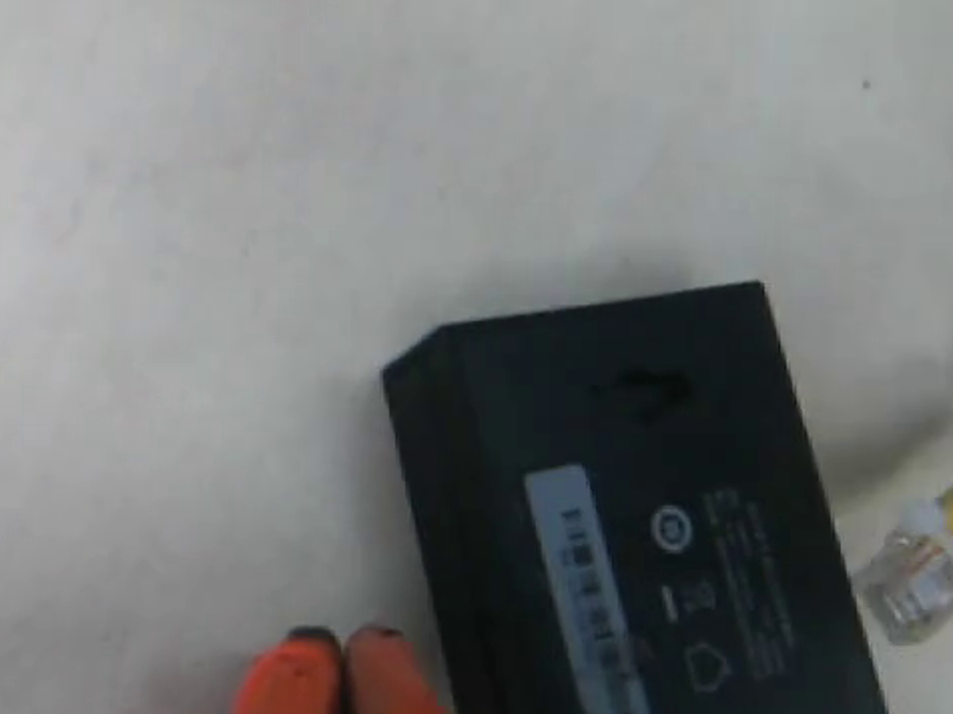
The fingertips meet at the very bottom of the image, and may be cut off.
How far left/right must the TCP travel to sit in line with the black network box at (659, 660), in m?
0.039 right

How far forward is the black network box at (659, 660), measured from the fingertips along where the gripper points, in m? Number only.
0.007

